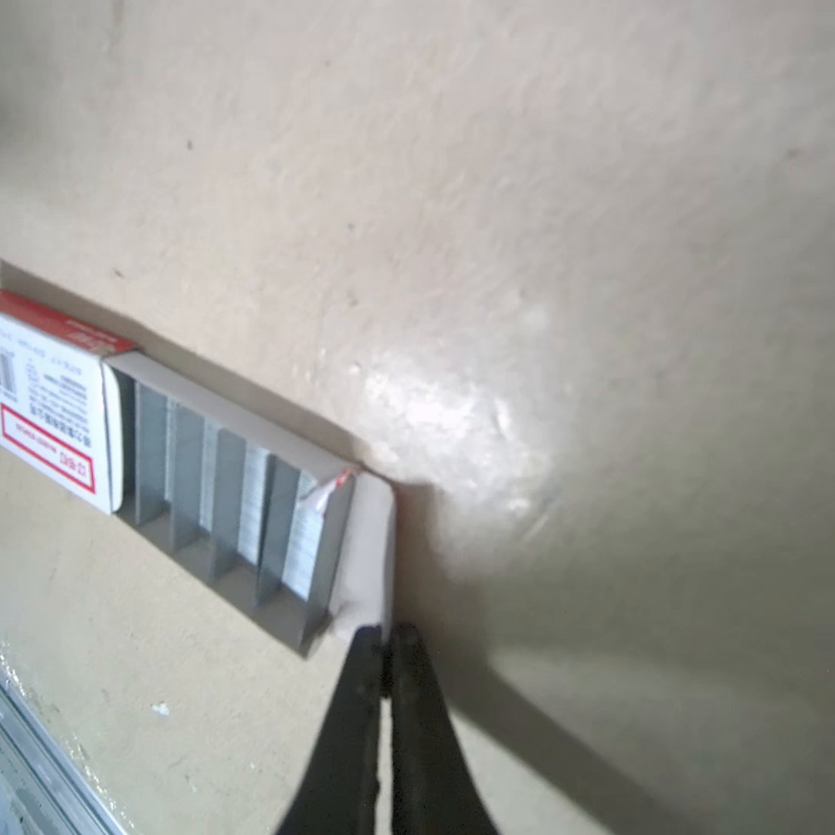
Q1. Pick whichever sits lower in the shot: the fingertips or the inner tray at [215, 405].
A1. the fingertips

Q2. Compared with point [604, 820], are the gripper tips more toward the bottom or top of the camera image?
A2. top

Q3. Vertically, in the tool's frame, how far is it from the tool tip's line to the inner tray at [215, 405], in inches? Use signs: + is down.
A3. -1.2

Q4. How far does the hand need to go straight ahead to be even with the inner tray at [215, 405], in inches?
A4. 1.3

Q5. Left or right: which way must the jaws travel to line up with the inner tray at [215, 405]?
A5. left

